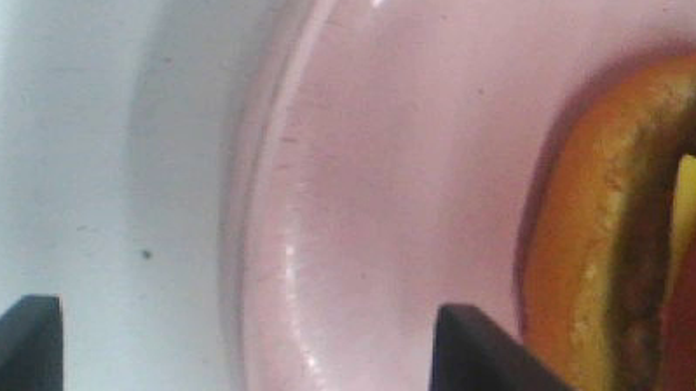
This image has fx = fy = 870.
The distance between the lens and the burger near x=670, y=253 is 17.6 cm.
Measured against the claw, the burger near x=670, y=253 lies right.
